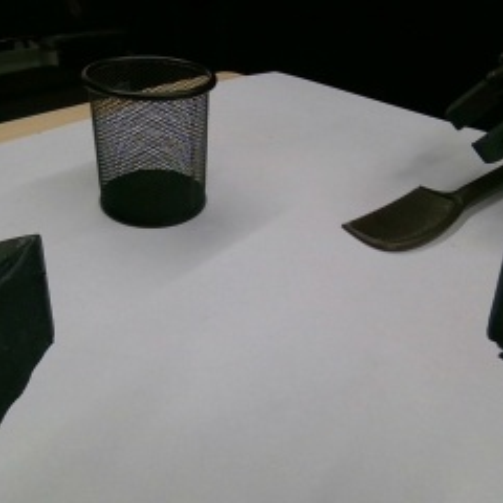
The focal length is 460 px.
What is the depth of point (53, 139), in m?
0.45
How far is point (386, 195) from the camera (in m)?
0.40
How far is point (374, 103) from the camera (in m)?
0.61
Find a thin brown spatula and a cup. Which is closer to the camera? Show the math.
Thin brown spatula: pixel (411, 221), depth ≈ 36.1 cm
Cup: pixel (147, 200), depth ≈ 32.1 cm
Comparison: 32.1 < 36.1
Closer to the camera: cup
